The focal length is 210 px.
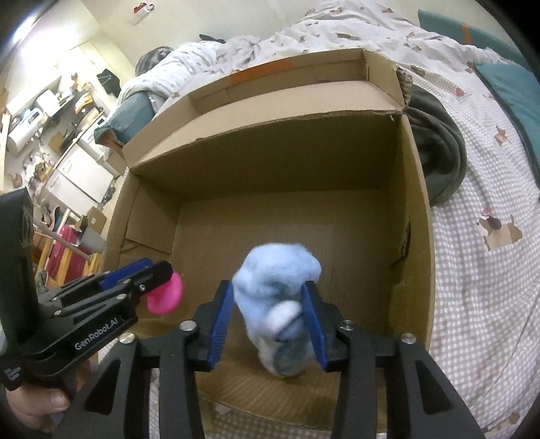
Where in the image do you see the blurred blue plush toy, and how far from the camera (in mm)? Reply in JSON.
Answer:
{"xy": [278, 311], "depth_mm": 108}

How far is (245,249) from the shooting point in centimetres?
22.8

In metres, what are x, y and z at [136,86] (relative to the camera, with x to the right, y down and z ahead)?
(-0.417, -0.469, 0.432)

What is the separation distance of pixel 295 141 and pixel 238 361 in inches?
7.62

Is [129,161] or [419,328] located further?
[129,161]

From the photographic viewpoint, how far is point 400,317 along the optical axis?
0.370ft

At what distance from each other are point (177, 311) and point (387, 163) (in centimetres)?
27.9

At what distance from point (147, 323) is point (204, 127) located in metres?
0.231

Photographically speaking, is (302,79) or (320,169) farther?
(302,79)

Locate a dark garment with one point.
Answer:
(439, 152)

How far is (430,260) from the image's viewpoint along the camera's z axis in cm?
7.2

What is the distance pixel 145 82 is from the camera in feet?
1.446

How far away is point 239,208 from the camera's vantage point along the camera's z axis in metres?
0.248

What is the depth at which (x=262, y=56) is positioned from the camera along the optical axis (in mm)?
681

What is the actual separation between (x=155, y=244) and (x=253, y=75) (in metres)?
0.280

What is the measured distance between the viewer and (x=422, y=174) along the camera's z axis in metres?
0.084

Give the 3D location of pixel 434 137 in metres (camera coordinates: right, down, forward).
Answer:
(0.176, -0.103, 0.149)

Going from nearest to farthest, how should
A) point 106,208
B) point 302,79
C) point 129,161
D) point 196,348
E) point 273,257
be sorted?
point 196,348 → point 273,257 → point 129,161 → point 302,79 → point 106,208

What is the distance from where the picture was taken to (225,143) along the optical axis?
156mm
